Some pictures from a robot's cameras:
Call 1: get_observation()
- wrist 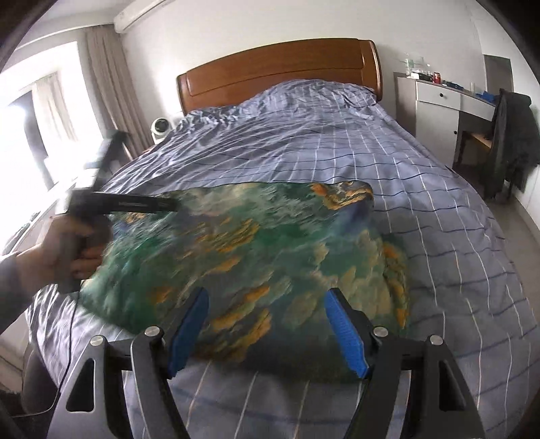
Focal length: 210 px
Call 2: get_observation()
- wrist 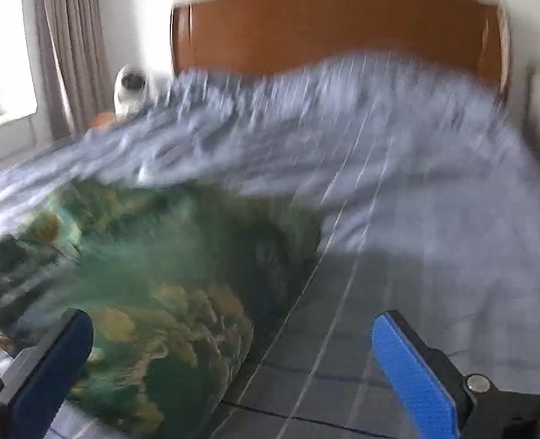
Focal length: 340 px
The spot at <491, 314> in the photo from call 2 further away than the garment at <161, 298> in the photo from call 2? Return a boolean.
True
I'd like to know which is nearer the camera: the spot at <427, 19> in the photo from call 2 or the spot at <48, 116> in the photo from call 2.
The spot at <427, 19> in the photo from call 2.
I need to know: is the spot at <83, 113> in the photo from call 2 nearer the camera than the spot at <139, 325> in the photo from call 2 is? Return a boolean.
False
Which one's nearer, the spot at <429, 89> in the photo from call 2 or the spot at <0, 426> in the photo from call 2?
The spot at <0, 426> in the photo from call 2.
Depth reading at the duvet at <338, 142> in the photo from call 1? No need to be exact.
~58 cm.
